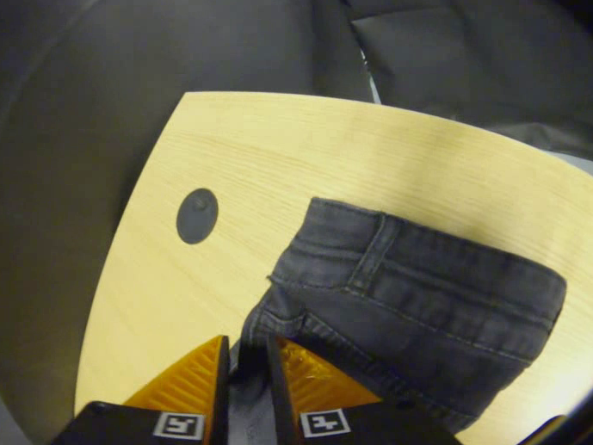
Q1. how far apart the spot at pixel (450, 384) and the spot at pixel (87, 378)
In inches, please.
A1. 19.1

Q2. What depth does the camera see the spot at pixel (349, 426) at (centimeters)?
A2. 5.9

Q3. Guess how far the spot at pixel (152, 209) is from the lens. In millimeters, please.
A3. 268

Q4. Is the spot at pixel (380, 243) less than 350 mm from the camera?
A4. Yes

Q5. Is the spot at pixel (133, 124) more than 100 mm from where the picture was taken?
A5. Yes

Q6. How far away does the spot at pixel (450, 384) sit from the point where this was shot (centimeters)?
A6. 10.3

